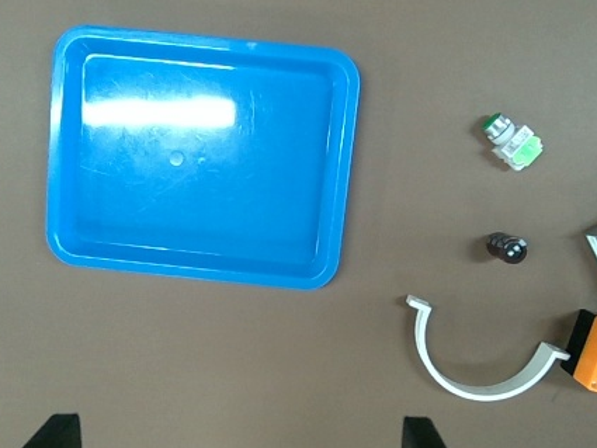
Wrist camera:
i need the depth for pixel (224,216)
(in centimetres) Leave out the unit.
63.0
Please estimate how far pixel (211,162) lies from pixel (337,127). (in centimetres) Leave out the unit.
14.8
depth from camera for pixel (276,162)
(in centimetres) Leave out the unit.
62.4
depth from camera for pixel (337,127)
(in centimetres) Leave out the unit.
60.3
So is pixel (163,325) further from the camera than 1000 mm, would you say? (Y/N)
N
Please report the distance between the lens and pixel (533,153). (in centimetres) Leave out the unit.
59.8
